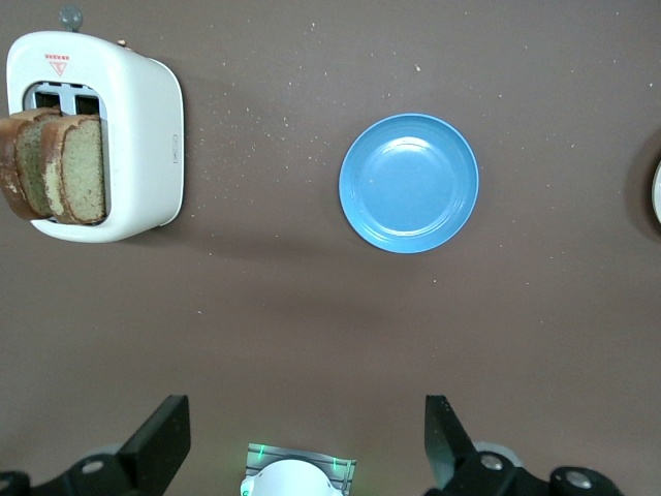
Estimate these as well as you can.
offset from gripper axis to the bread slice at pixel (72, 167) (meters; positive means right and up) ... [-0.244, 0.124]
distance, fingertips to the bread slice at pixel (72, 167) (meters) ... 0.359
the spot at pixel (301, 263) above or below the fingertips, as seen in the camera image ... above
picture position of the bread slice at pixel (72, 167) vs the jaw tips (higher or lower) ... higher
